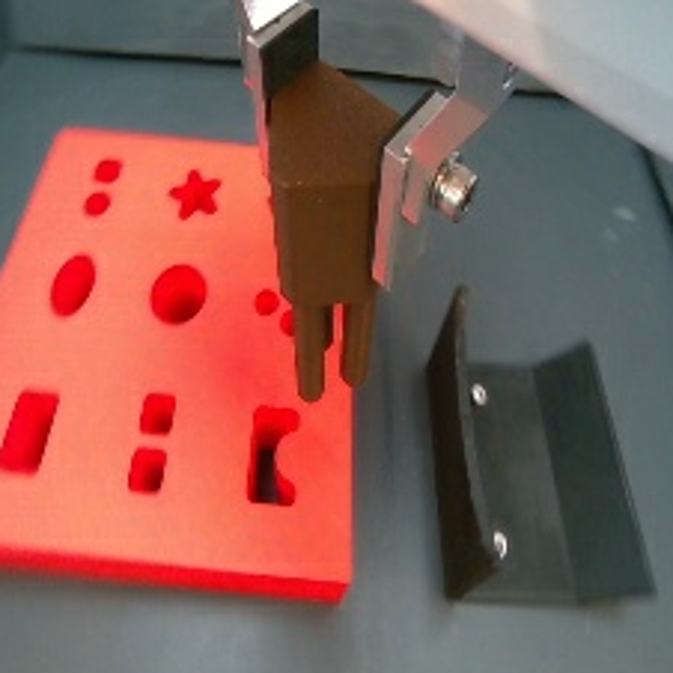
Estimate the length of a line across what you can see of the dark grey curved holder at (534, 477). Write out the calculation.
True size ≈ 10.8 cm
Opposite edges: (436, 453), (614, 438)
Size in pixels = √((614 − 436)² + (453 − 438)²) = 179 px
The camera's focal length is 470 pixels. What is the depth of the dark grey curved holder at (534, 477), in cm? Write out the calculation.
Depth = focal length × true size ÷ size in pixels = 470 × 10.8 ÷ 179 = 28.4 cm
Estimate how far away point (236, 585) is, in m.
0.250
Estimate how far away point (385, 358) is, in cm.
34.1
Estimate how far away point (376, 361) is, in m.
0.340
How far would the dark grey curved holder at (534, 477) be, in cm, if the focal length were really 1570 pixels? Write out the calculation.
Depth = focal length × true size ÷ size in pixels = 1570 × 10.8 ÷ 179 = 94.7 cm
